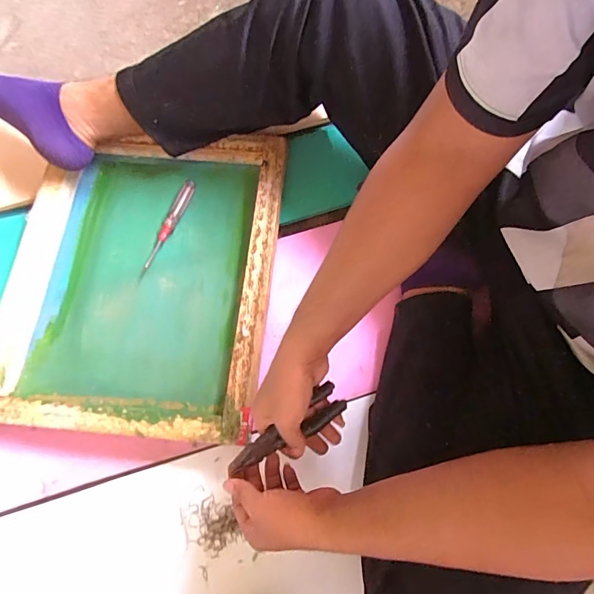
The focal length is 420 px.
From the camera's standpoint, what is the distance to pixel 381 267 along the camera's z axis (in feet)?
1.328

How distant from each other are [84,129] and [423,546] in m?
0.691

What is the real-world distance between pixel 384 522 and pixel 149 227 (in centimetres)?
52.5

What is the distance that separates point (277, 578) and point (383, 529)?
0.235 meters

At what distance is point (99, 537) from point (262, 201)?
50.7cm

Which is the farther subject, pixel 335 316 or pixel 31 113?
pixel 31 113

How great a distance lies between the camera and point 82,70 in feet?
2.615

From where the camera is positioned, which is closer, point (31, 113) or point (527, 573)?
point (527, 573)

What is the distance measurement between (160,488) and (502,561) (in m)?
0.428

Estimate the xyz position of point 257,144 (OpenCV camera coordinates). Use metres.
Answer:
(-0.059, -0.241, 0.669)

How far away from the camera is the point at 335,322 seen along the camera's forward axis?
42.7cm

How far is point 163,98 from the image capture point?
24.06 inches

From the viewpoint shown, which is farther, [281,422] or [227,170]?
[227,170]

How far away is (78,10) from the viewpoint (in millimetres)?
814

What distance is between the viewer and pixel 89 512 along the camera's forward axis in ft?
1.892

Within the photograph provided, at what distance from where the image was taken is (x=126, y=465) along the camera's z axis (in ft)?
1.919

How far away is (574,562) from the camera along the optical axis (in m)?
0.293

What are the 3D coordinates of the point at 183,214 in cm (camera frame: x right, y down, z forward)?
(-17.4, -12.9, 67.4)

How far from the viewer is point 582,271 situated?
334 mm

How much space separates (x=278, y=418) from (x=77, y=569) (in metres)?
0.356

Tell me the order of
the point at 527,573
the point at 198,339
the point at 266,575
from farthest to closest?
the point at 198,339, the point at 266,575, the point at 527,573

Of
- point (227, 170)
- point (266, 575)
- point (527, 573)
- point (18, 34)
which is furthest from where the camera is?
point (18, 34)

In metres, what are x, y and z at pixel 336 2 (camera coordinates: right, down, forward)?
(0.049, -0.349, 0.496)
